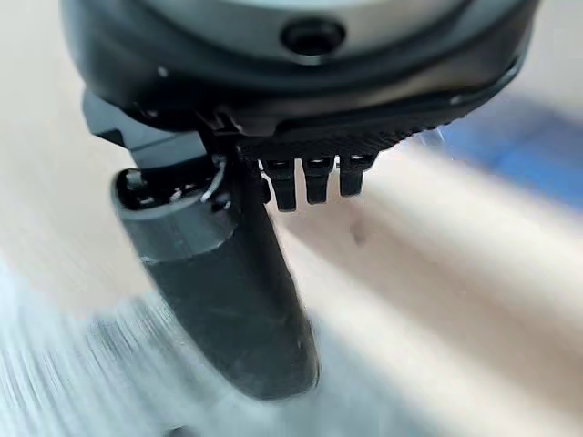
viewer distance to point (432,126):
6.6 cm
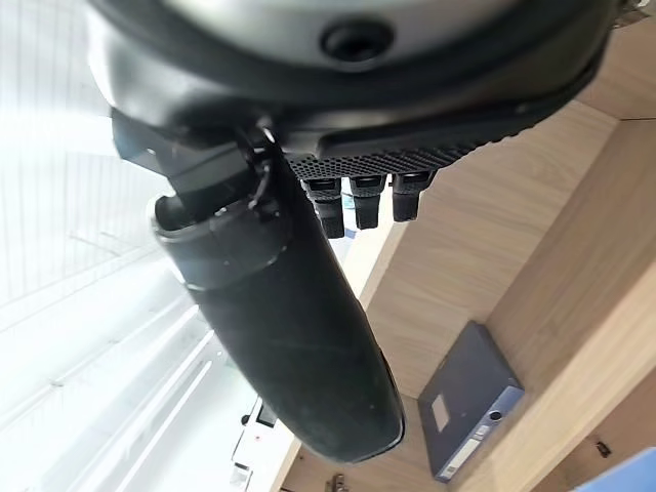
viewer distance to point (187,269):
6.3 cm
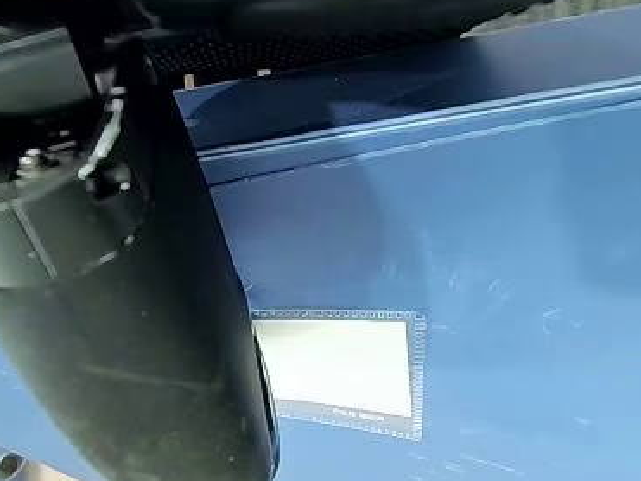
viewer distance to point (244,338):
7.8 cm
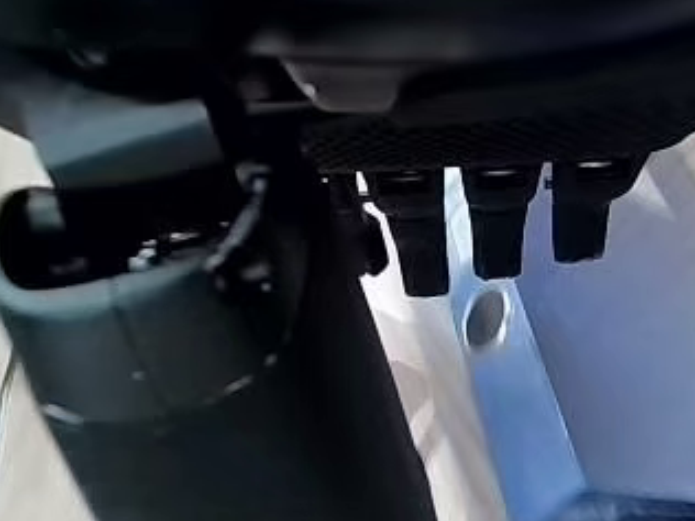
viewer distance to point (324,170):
8.1 cm
